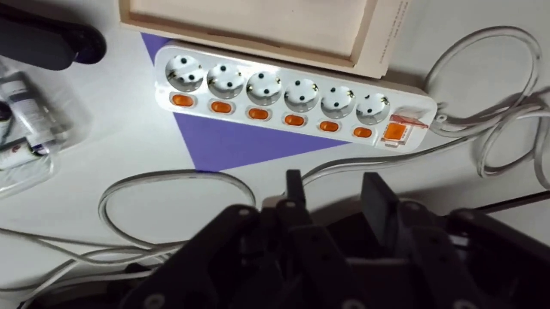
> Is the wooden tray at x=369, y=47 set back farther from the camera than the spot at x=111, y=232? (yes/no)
no
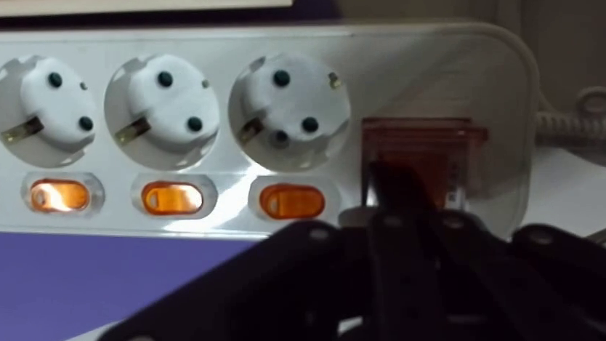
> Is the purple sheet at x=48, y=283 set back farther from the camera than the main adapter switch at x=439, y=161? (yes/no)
yes
